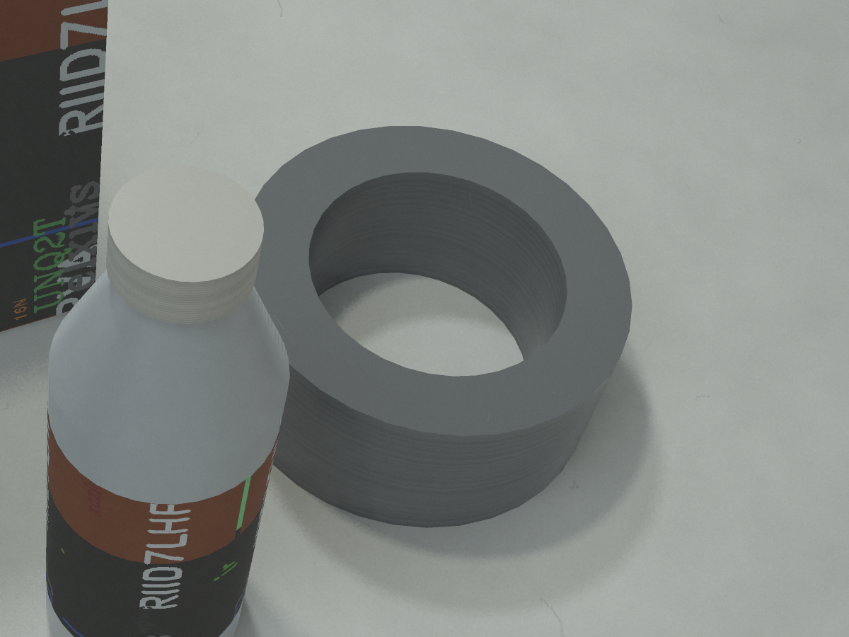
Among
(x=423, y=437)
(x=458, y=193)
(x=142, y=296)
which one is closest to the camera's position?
(x=142, y=296)

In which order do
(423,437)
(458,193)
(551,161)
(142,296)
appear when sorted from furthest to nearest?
1. (551,161)
2. (458,193)
3. (423,437)
4. (142,296)

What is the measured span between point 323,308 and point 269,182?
0.048 metres

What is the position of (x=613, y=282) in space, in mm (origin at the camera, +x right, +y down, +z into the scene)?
(56, -11, 462)

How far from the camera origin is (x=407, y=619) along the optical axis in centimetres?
43.5

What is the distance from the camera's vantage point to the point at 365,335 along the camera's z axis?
1.619 ft

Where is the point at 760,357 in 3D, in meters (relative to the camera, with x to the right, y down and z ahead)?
(0.111, 0.013, 0.520)

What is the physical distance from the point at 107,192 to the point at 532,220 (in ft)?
0.462

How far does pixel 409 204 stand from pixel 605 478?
10.3 cm

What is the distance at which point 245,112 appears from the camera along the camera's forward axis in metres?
0.544

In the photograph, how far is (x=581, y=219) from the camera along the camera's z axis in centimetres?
47.6

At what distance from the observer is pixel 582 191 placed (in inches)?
21.72

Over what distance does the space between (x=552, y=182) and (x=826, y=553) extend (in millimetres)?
140

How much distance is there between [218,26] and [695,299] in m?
0.197

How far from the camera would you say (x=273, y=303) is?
0.433 m

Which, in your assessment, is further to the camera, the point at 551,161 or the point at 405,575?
the point at 551,161

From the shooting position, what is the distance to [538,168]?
0.485m

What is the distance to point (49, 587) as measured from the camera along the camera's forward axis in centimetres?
39.7

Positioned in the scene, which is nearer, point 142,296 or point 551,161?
point 142,296

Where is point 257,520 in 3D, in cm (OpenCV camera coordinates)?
(-4.0, 4.8, 37.5)

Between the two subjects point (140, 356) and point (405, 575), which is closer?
point (140, 356)

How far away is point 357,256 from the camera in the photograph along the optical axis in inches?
19.61
